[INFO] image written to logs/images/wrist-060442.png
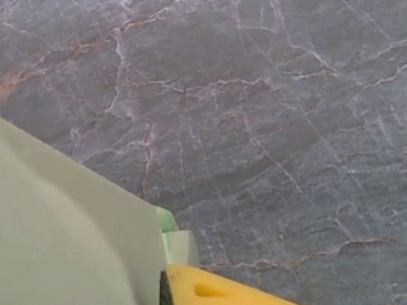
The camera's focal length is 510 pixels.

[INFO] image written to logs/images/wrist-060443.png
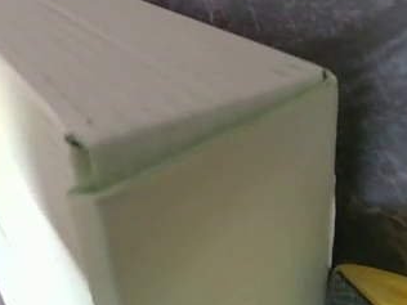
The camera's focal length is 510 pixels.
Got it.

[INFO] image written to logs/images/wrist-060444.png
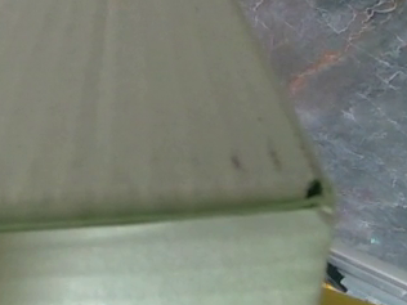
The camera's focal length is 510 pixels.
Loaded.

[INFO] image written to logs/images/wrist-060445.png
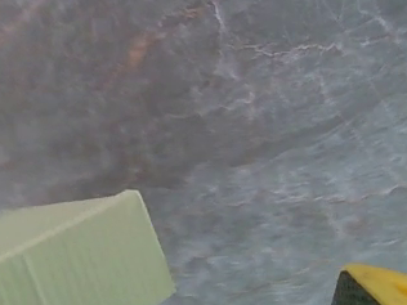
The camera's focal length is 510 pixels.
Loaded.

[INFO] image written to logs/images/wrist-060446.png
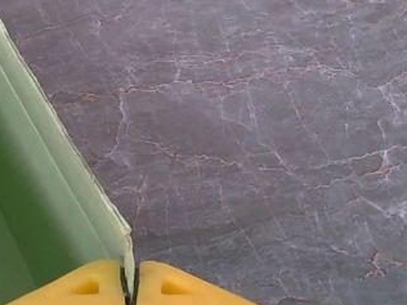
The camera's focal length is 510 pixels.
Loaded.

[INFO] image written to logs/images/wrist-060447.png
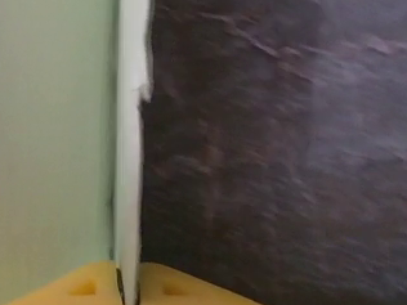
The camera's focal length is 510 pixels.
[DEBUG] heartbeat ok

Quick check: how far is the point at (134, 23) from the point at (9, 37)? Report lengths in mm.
24 mm

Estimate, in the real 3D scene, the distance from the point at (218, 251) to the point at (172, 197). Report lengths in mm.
14 mm

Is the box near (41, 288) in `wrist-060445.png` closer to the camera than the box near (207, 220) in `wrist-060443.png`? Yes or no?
no

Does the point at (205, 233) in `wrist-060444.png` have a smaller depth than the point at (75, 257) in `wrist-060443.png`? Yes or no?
yes

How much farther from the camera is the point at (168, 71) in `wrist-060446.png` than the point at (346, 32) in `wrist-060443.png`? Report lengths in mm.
202 mm

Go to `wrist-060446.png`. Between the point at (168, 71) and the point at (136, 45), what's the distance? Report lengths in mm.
27 mm

